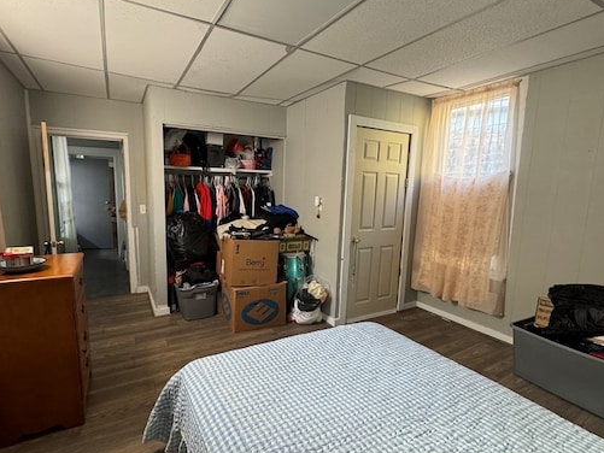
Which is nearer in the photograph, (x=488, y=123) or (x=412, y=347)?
(x=412, y=347)

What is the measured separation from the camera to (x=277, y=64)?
2.52 meters

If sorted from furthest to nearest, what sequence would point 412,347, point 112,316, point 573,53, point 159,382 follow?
point 112,316 > point 573,53 > point 159,382 > point 412,347

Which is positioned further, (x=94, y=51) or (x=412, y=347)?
(x=94, y=51)

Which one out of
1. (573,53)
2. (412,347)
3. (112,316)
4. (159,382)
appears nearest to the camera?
(412,347)

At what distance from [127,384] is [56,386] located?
0.57 metres

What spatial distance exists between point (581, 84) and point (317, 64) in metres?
2.07

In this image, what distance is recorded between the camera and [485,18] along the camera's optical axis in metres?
1.93

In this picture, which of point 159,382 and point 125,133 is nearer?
point 159,382

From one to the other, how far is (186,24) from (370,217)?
7.97 feet

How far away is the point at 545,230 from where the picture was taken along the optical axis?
113 inches

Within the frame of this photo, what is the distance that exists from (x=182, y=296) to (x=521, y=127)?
12.0 ft

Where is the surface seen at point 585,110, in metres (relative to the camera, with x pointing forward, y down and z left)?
(2.64, -0.90, -2.18)

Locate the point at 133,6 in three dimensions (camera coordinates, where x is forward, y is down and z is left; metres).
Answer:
(1.63, -1.24, 0.96)

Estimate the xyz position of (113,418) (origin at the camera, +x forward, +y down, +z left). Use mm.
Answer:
(1726, 1203, 1183)

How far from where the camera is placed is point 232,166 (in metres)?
3.74

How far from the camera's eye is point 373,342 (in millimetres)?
1715

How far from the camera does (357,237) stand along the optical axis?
3.29 metres

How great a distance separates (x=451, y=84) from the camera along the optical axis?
3123 mm

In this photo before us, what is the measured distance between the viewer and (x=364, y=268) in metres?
3.44

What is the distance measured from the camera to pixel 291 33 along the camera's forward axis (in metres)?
2.00

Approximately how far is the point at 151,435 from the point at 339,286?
2157 mm

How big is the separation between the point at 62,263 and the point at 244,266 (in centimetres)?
158
